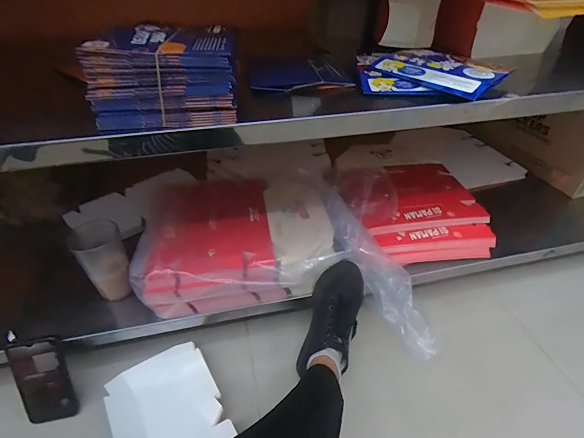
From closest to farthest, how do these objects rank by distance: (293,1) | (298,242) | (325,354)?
(325,354) → (298,242) → (293,1)

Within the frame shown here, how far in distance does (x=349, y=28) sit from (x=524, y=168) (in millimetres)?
693

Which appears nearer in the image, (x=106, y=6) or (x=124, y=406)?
(x=106, y=6)

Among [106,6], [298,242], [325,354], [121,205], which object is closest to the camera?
[106,6]

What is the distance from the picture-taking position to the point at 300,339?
731 mm

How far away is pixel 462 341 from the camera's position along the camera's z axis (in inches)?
28.94

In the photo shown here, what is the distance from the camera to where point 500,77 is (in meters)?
0.49

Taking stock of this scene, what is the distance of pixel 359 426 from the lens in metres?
0.62

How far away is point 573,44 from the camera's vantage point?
3.330 feet

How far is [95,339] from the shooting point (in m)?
0.62

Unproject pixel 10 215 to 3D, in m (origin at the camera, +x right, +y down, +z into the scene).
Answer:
(-0.904, -0.011, 1.078)

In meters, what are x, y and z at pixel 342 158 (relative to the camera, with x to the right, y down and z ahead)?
(0.141, -0.169, 0.938)

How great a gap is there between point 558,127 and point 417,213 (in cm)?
56.5

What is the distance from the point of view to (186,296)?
0.61m

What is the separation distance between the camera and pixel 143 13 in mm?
543

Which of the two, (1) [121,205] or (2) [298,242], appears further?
(1) [121,205]

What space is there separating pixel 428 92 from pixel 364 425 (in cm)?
58.6

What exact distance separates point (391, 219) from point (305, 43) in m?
0.46

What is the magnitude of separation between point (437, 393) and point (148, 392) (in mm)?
553

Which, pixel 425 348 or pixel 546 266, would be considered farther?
pixel 546 266

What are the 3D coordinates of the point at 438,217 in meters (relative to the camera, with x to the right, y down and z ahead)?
(0.331, -0.004, 0.758)

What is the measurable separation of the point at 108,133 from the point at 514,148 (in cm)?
114.7

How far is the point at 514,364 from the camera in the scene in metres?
0.68
